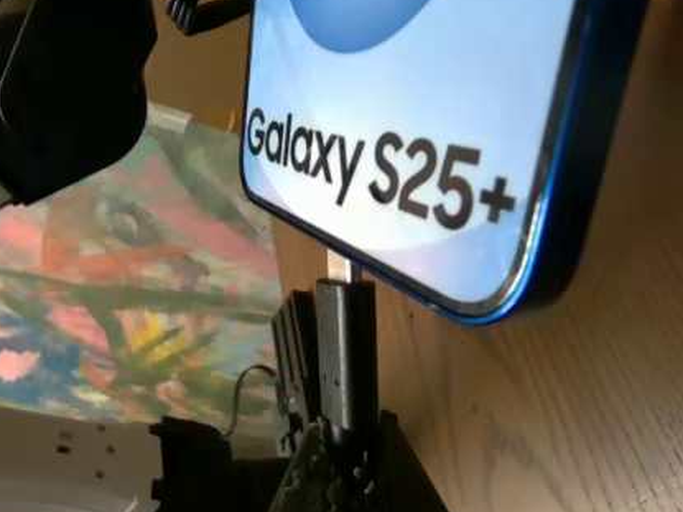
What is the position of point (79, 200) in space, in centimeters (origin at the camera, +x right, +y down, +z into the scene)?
(-43.7, -9.3, 88.8)

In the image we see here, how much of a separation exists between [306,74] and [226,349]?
1.28 meters

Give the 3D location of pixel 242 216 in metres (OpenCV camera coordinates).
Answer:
(-0.181, -0.072, 0.986)

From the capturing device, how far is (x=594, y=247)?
0.938ft

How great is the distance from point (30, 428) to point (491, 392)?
0.28m

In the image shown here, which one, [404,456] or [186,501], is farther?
[186,501]

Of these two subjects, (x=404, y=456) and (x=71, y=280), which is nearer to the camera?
(x=404, y=456)

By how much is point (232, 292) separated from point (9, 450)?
843mm

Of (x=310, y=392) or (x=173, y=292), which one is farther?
(x=173, y=292)

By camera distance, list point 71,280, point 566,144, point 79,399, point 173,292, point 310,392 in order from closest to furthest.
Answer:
1. point 566,144
2. point 310,392
3. point 71,280
4. point 173,292
5. point 79,399

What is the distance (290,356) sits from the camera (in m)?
0.53

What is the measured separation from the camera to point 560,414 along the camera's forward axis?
284mm

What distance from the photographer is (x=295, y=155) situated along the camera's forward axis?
8.6cm

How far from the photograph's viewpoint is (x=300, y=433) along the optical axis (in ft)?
1.53

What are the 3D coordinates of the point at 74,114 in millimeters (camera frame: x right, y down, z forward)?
(-88, -47, 177)

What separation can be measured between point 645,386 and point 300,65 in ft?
0.79

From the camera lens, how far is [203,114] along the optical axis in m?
0.81

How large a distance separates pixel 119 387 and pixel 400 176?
56.47 inches

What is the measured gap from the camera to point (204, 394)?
4.727ft

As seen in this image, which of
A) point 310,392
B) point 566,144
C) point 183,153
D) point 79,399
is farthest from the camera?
point 79,399

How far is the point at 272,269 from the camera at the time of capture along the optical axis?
3.646 feet

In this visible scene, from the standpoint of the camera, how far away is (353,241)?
2.84 inches

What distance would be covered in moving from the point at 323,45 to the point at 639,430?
24.7cm
